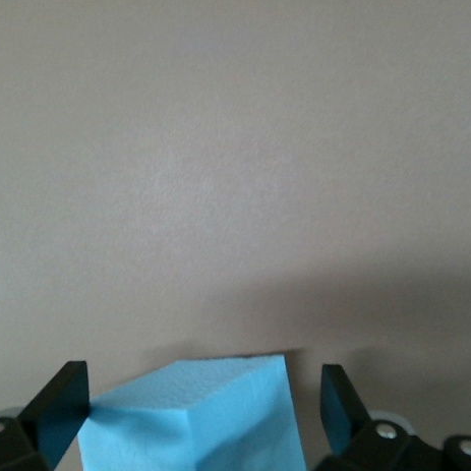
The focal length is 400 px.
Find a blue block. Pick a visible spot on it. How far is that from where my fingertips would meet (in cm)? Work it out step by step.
Where the fingertips would meet: at (209, 371), depth ≈ 16.4 cm
Blue block: at (207, 414), depth ≈ 12.5 cm
Ahead = object depth - fingertip depth = 12.5 - 16.4 = -3.9 cm
Right of the fingertips ≈ 0.2 cm
Down from the fingertips ≈ 0.0 cm
Distance = √(ahead² + right² + down²) = √((-3.9)² + 0.2² + 0.0²) = 3.9 cm
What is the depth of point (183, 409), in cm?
12.2
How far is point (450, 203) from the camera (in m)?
0.171
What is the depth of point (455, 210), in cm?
17.1
